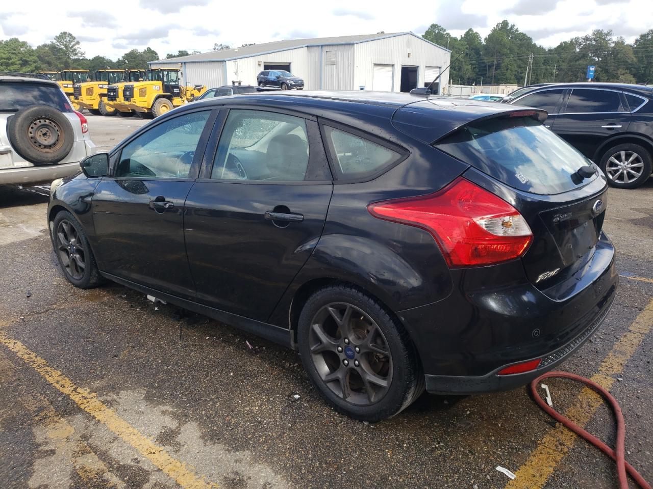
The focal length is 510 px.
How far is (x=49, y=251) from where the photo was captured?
18.2ft

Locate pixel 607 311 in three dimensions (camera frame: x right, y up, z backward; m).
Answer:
(1.52, -0.36, -2.72)

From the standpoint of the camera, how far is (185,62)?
46312 mm

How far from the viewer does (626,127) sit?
26.6ft

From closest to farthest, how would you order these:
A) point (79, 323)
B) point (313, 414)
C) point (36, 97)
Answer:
point (313, 414), point (79, 323), point (36, 97)

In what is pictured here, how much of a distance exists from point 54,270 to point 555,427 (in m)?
4.58

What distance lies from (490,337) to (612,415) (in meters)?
1.08

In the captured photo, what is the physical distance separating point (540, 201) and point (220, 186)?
174 cm

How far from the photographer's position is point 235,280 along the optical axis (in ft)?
9.74

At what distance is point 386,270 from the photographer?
7.43ft

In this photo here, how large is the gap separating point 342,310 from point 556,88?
814cm

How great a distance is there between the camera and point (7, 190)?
9031mm

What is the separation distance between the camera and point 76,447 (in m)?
2.48

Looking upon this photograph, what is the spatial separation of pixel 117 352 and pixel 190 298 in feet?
2.04

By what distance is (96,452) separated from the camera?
2.45 metres

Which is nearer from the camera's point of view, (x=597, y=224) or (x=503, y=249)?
(x=503, y=249)

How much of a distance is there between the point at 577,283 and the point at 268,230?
61.6 inches

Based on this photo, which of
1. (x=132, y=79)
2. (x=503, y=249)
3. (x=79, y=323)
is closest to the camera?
(x=503, y=249)

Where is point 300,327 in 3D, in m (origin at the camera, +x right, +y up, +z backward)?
(-0.14, -0.45, -2.73)

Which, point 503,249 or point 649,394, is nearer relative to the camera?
point 503,249

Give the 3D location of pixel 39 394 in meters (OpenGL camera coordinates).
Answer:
(-1.66, -0.87, -2.92)

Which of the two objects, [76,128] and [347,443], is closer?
[347,443]

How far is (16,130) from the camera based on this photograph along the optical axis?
6.51m
